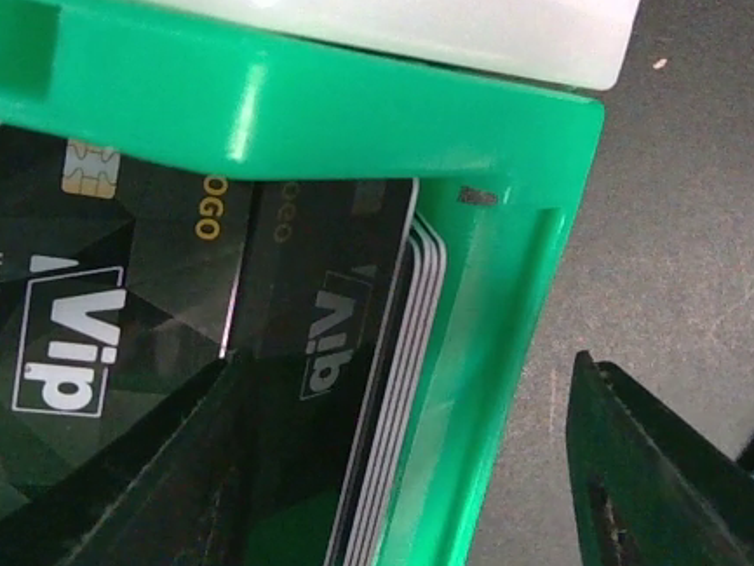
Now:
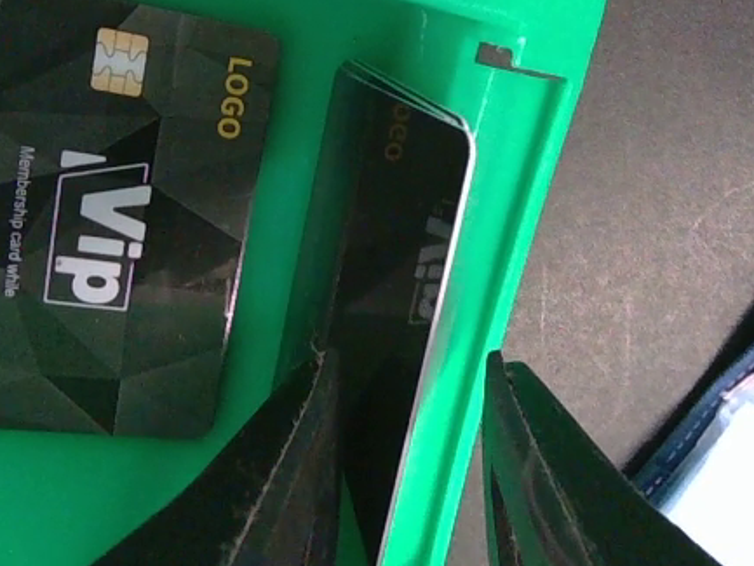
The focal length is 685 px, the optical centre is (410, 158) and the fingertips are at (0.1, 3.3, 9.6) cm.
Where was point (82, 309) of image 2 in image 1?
[53, 416]
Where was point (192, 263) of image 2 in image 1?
[169, 367]
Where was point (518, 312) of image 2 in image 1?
[524, 416]
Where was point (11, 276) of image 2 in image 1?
out of view
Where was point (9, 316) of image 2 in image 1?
out of view
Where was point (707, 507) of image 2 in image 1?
out of view
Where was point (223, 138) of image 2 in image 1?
[202, 239]
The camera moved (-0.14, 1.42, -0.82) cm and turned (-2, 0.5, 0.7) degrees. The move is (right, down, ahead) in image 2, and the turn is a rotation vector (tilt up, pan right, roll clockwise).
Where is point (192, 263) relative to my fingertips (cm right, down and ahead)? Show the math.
Same point in image 1: (169, 367)
Lens distortion: small
With the camera's turn undone = (169, 367) rotated by (2, -0.5, -0.7) degrees = (167, 345)
Parallax in y = 345 - 263 = 82 px
Pixels from centre = 345 - 158 = 187 px
Depth = (focal length × move down - pixels from centre × move ahead) / parallax = (685 × 1.42 - 187 × (-0.82)) / 82 = (972.7 - (-153.34)) / 82 = 1126.04 / 82 = 13.7 cm
Right of the camera = (x - centre x) × depth / focal length = (192 - 410) × 13.7 / 685 = -4.4 cm
Down from the camera = (y - centre y) × depth / focal length = (263 - 158) × 13.7 / 685 = 2.1 cm
Offset = (right, down, depth) - fingertips = (-4.4, 2.1, 13.7) - (0.1, 3.3, 9.6) = (-4.5, -1.2, 4.1) cm
Would closing now pinch that exact spot? no
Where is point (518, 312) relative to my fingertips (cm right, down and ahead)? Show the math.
Same point in image 1: (524, 416)
Lens distortion: small
With the camera's turn undone = (524, 416) rotated by (2, -0.5, -0.7) degrees = (519, 387)
Parallax in y = 387 - 312 = 75 px
Pixels from centre = 387 - 158 = 229 px
Depth = (focal length × move down - pixels from centre × move ahead) / parallax = (685 × 1.42 - 229 × (-0.82)) / 75 = (972.7 - (-187.78)) / 75 = 1160.48 / 75 = 15.5 cm
Right of the camera = (x - centre x) × depth / focal length = (518 - 410) × 15.5 / 685 = 2.4 cm
Down from the camera = (y - centre y) × depth / focal length = (312 - 158) × 15.5 / 685 = 3.5 cm
Offset = (right, down, depth) - fingertips = (2.4, 3.5, 15.5) - (0.1, 3.3, 9.6) = (2.3, 0.2, 5.9) cm
Would closing now pinch that exact spot? no
